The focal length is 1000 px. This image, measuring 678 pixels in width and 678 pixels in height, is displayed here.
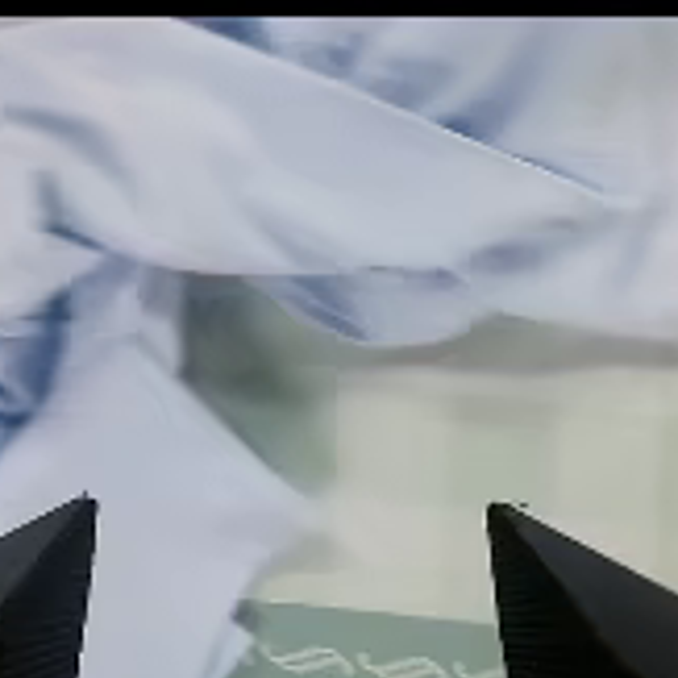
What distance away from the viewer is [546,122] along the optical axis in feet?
1.19

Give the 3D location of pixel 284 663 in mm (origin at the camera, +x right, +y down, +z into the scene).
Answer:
(-19, 113, 344)

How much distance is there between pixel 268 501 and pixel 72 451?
0.226ft

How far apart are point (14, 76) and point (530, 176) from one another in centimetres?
17.9

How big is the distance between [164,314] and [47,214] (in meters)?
0.05

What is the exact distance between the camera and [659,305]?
0.37 metres

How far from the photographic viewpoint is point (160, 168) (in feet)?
0.97

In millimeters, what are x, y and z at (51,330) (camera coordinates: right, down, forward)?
(-93, -3, 321)

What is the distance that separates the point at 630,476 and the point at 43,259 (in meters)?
0.22

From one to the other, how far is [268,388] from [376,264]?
0.189 feet

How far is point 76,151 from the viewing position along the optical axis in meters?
0.29

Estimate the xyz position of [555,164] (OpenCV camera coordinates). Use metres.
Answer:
(0.077, -0.062, 0.362)

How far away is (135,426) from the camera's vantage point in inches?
13.12

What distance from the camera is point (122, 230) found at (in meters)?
0.30

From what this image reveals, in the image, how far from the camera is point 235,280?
1.139ft

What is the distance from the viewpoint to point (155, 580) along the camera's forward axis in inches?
13.25

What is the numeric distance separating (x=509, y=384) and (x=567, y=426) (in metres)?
0.03

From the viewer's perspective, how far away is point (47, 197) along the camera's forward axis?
29.7 centimetres
